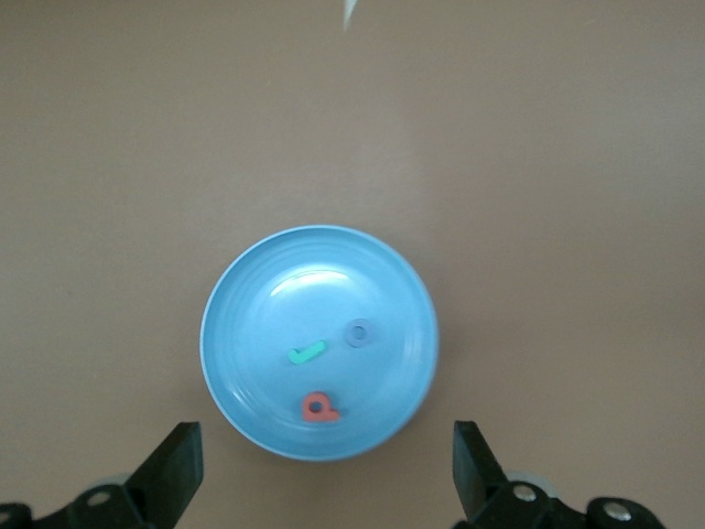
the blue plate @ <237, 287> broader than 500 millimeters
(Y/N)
N.
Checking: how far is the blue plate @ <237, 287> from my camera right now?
0.363 meters.
